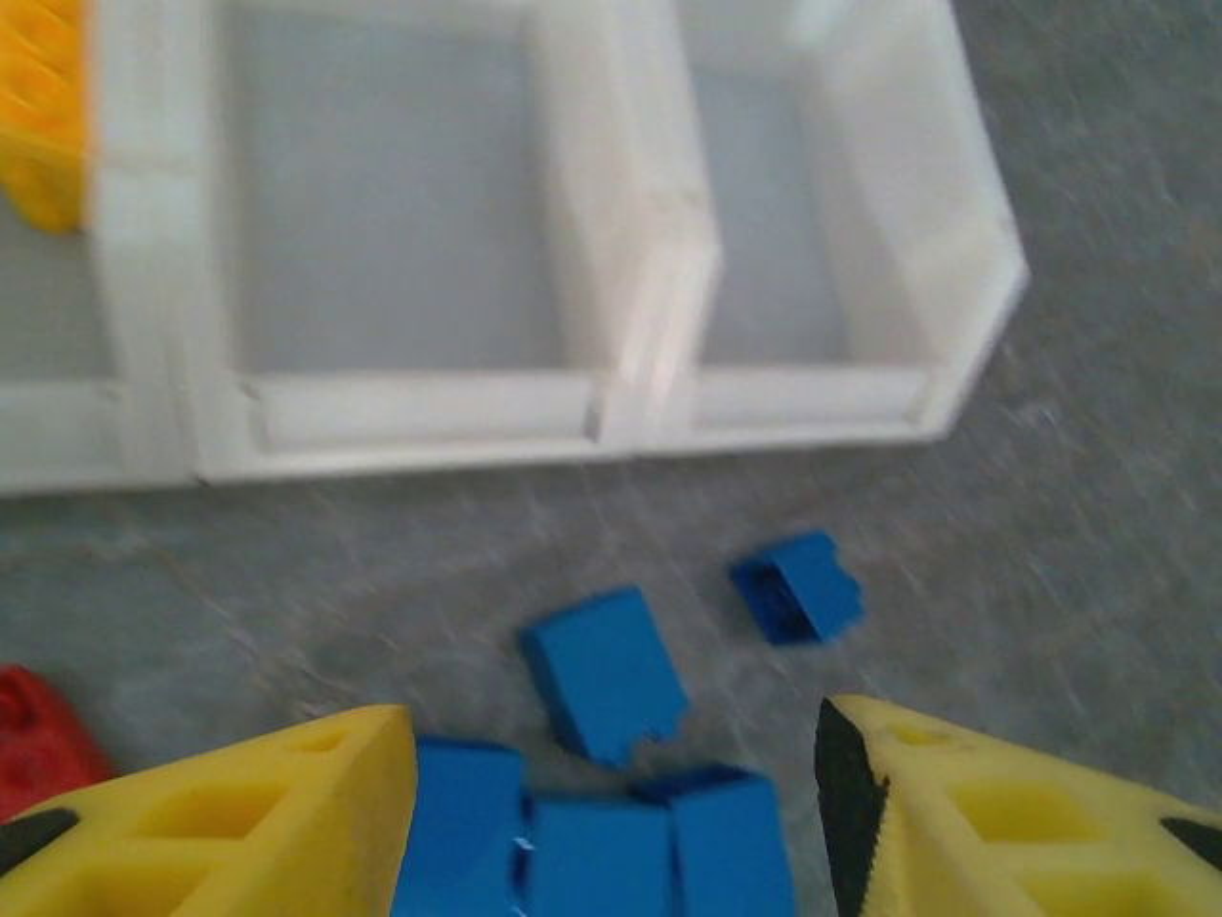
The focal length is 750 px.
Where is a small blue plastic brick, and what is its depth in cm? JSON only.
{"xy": [608, 686], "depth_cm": 20.6}
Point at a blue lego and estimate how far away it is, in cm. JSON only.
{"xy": [455, 874], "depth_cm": 18.2}
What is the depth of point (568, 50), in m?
0.238
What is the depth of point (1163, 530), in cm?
33.8
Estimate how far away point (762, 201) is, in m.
0.306
